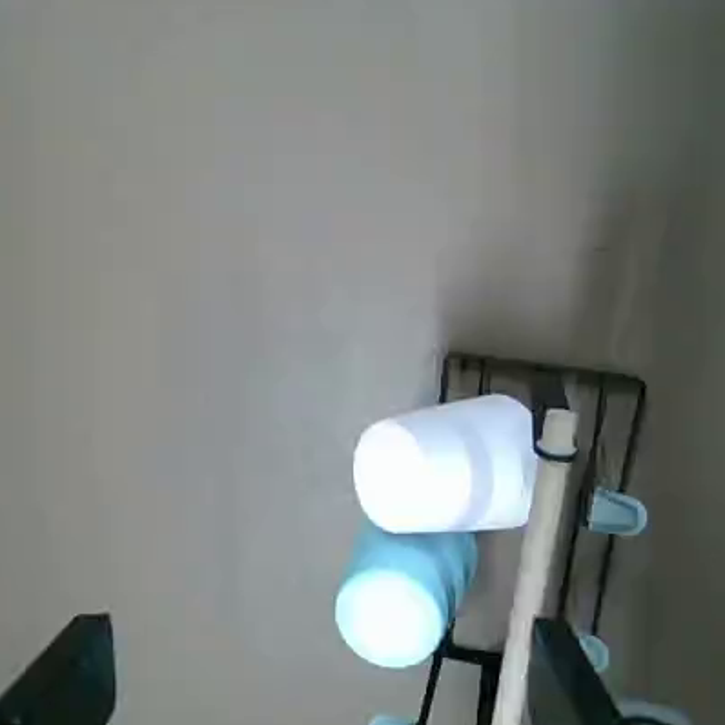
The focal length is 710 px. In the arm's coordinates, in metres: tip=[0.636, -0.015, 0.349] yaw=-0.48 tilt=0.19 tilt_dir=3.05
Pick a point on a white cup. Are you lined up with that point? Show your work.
White cup: at (443, 463)
Going straight down, the gripper lands at: (426, 415)
Offset right in the image ≈ 0.010 m
Offset up in the image ≈ -0.020 m
Image right, in the arm's axes = (cos(yaw), sin(yaw)) = (cos(-0.48), sin(-0.48)) = (0.887, -0.462)
Image up, in the arm's axes = (-sin(yaw), cos(yaw)) = (0.462, 0.887)
Move = offset right × image right + offset up × image up = 0.010 × (0.887, -0.462) + (-0.020) × (0.462, 0.887) = (0.000, -0.022) m
New position = tip + move = (0.636, -0.015) + (0.000, -0.022) = (0.636, -0.037) m
Distance to move = √(0.000² + (-0.022)²) = 0.022 m
Lined up (within 0.02 m)? 0.022 ≥ 0.02, so no
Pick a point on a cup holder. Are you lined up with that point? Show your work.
Cup holder: at (532, 554)
Going straight down, the gripper lands at: (426, 415)
Offset right in the image ≈ 0.053 m
Offset up in the image ≈ -0.055 m
Image right, in the arm's axes = (cos(yaw), sin(yaw)) = (cos(-0.48), sin(-0.48)) = (0.887, -0.462)
Image up, in the arm's axes = (-sin(yaw), cos(yaw)) = (0.462, 0.887)
Move = offset right × image right + offset up × image up = 0.053 × (0.887, -0.462) + (-0.055) × (0.462, 0.887) = (0.022, -0.073) m
New position = tip + move = (0.636, -0.015) + (0.022, -0.073) = (0.658, -0.088) m
Distance to move = √(0.022² + (-0.073)²) = 0.076 m
Lined up (within 0.02 m)? 0.076 ≥ 0.02, so no
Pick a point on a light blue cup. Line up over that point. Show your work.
Light blue cup: at (401, 598)
Going straight down, the gripper lands at: (426, 415)
Offset right in the image ≈ -0.008 m
Offset up in the image ≈ -0.088 m
Image right, in the arm's axes = (cos(yaw), sin(yaw)) = (cos(-0.48), sin(-0.48)) = (0.887, -0.462)
Image up, in the arm's axes = (-sin(yaw), cos(yaw)) = (0.462, 0.887)
Move = offset right × image right + offset up × image up = -0.008 × (0.887, -0.462) + (-0.088) × (0.462, 0.887) = (-0.048, -0.074) m
New position = tip + move = (0.636, -0.015) + (-0.048, -0.074) = (0.588, -0.089) m
Distance to move = √((-0.048)² + (-0.074)²) = 0.088 m
Lined up already (within 0.02 m)? 0.088 ≥ 0.02, so no
